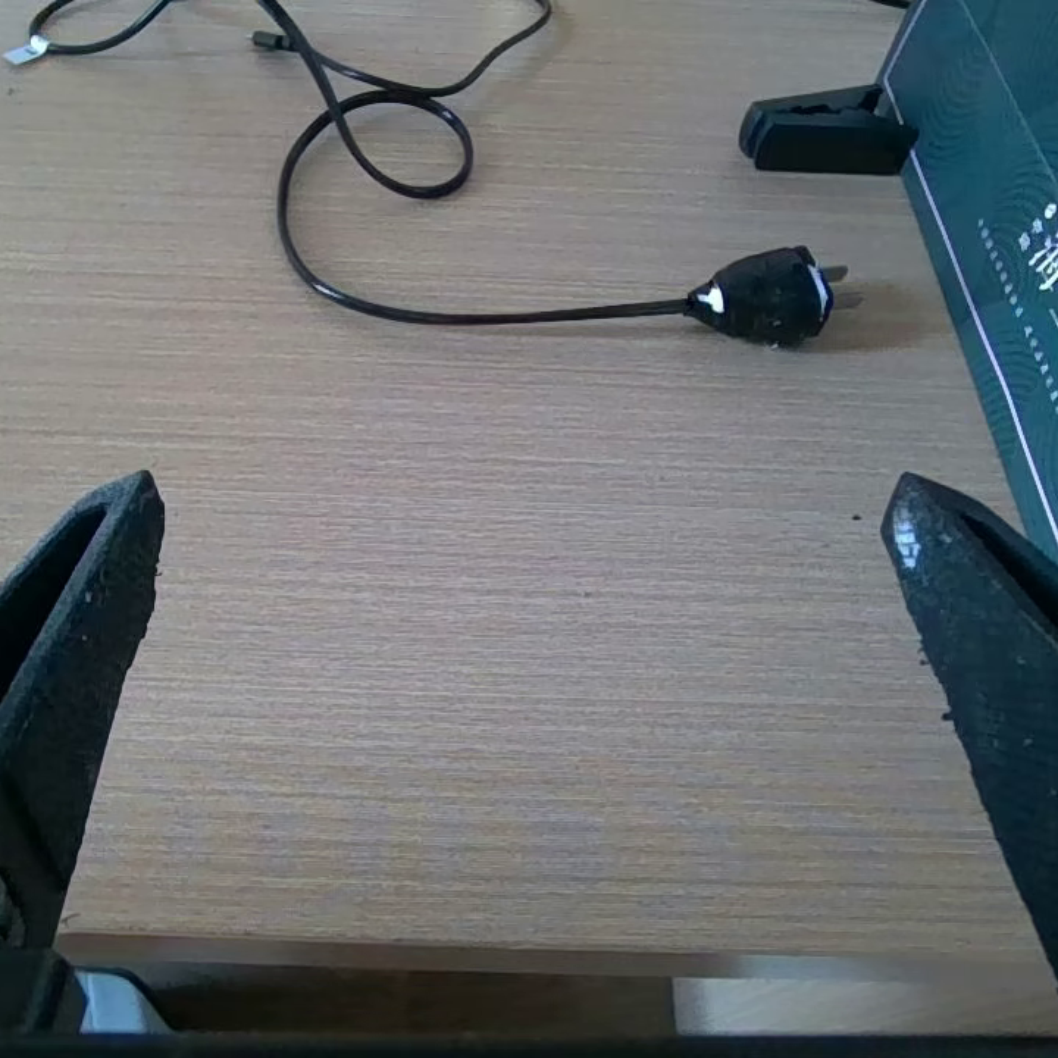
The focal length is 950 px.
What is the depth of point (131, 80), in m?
0.414
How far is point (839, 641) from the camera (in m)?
0.295
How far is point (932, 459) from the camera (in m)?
0.336
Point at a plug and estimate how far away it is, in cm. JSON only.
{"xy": [763, 303], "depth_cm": 34.6}
